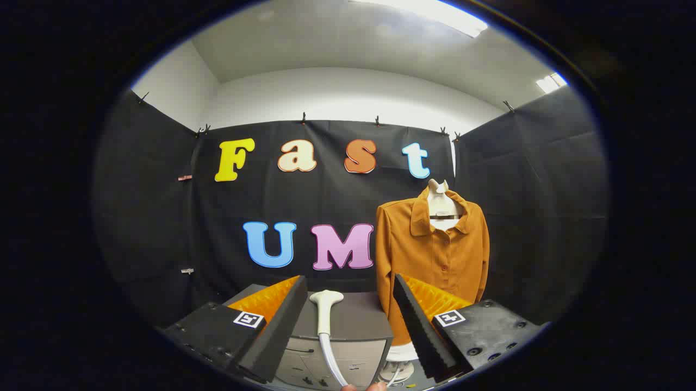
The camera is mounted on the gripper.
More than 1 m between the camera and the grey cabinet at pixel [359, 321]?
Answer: no
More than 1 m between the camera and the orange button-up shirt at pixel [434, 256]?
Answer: no
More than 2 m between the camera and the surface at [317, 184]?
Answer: no
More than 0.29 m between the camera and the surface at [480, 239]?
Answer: yes
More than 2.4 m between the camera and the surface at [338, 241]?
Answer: no
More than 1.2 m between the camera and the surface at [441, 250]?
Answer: no
